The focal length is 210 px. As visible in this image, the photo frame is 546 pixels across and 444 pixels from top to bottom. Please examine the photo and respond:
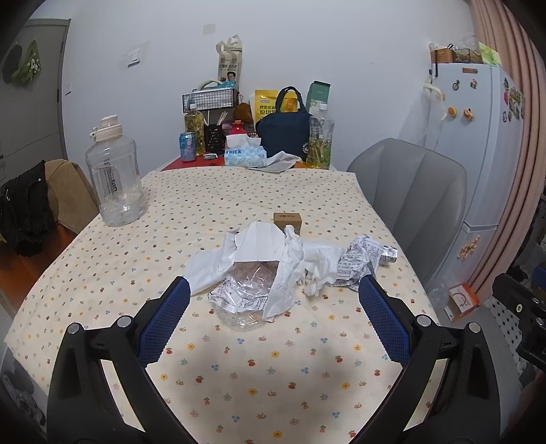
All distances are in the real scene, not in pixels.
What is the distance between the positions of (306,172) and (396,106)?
0.842 metres

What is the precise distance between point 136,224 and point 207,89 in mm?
749

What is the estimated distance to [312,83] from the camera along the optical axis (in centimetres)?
85.3

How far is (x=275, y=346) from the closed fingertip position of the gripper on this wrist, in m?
0.113

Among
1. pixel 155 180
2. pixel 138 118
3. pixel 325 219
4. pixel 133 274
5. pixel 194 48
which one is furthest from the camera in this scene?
pixel 138 118

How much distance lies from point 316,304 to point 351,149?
1054mm

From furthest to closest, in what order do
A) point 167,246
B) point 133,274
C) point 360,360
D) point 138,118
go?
point 138,118
point 167,246
point 133,274
point 360,360

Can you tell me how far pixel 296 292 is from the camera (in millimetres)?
253

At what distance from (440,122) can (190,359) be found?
1351mm

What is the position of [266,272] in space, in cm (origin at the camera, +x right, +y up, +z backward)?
(-0.8, -6.5, -24.7)

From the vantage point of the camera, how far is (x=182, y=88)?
88.9cm

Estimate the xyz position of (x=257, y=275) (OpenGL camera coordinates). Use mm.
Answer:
(-18, -67, -241)

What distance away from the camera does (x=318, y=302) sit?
0.792 feet

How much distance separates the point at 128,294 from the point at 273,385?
0.215 m

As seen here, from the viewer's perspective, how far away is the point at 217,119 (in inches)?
35.14

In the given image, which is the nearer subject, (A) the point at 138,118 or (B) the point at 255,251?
(B) the point at 255,251

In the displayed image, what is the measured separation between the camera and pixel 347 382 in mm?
148

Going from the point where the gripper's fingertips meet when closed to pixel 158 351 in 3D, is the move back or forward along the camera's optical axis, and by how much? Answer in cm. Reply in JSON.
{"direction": "back", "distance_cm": 6.5}

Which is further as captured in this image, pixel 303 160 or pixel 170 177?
pixel 303 160

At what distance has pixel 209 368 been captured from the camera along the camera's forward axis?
0.161m

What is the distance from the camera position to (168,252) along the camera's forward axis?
0.307 metres

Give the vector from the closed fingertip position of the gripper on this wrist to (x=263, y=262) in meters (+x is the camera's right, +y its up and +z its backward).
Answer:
(-0.011, -0.017, -0.115)

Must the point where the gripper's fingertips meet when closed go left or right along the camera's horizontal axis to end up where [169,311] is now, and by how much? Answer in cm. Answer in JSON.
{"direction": "left", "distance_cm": 4.8}

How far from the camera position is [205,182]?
0.564 metres

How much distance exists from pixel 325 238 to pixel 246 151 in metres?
0.434

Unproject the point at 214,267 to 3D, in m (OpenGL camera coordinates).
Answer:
(-0.071, -0.060, -0.247)

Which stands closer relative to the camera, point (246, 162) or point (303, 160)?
point (246, 162)
